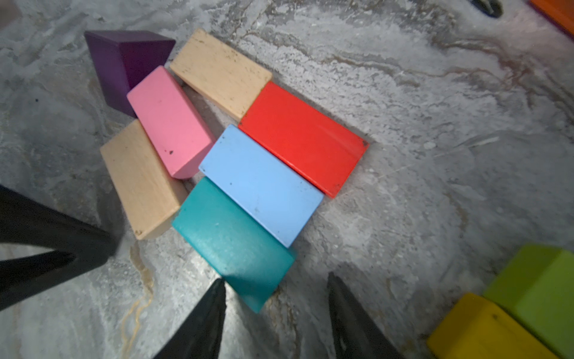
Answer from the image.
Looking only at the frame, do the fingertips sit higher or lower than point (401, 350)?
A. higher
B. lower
A.
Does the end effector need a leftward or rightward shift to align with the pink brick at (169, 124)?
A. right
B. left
B.
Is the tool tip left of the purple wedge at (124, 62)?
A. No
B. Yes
A.
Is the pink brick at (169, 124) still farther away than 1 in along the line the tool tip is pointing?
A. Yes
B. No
A.
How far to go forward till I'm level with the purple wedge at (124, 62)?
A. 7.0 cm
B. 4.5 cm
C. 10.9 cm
A.
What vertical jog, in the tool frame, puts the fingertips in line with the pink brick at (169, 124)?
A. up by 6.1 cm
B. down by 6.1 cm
A.
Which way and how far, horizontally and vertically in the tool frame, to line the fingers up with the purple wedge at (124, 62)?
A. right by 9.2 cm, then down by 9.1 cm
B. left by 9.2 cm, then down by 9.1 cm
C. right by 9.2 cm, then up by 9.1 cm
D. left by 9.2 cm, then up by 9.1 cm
D.
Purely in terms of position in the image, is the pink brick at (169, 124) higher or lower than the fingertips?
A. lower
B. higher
B.
